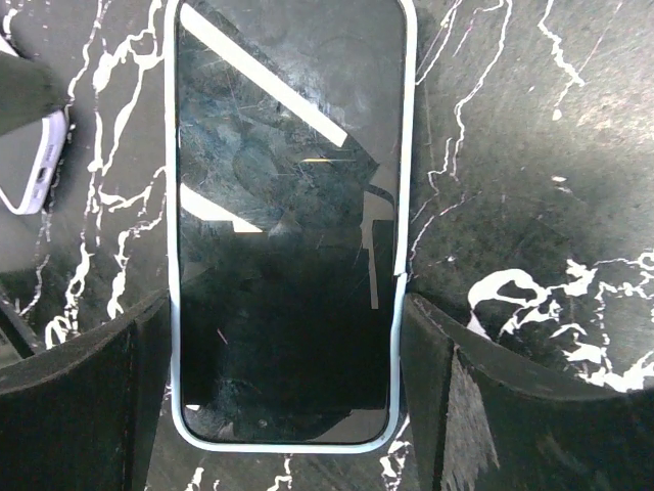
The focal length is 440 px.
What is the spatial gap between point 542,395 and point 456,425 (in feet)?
0.112

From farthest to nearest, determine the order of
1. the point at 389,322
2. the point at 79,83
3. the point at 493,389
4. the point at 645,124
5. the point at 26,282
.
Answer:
the point at 26,282 → the point at 79,83 → the point at 389,322 → the point at 645,124 → the point at 493,389

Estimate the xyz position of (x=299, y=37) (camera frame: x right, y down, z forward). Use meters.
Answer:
(-0.008, -0.063, 0.135)

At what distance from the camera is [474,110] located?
0.136m

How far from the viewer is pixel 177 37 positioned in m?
0.134

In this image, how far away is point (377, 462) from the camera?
0.548 feet

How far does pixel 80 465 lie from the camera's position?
79mm

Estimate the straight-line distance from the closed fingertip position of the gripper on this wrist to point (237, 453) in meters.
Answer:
0.101

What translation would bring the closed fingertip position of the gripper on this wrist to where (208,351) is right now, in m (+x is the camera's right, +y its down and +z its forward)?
(-0.026, 0.016, -0.005)

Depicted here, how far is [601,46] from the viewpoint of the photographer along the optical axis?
11.9cm

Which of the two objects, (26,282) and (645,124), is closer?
(645,124)

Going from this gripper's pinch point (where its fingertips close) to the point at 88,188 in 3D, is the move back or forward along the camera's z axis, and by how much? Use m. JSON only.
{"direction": "forward", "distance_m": 0.092}

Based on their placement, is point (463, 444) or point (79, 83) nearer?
point (463, 444)

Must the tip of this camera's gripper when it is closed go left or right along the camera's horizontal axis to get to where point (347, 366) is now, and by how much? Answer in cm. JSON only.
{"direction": "right", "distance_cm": 2.0}

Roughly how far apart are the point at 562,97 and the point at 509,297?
59mm

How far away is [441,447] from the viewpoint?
0.100 metres

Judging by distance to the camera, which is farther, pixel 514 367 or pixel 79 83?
pixel 79 83

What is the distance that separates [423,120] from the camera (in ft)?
0.473

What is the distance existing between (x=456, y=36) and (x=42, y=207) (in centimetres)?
25.6

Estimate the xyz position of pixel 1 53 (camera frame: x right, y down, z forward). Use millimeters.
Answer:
(-102, -60, 134)

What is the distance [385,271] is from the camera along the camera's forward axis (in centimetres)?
14.1

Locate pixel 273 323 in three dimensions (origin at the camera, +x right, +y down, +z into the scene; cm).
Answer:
(-1.7, 2.5, 14.3)

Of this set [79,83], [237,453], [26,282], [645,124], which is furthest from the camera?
[26,282]

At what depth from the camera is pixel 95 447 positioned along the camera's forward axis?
0.085 meters

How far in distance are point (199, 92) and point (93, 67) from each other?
13.1 centimetres

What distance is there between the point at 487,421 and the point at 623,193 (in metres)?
0.081

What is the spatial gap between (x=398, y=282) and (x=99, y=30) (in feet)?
0.660
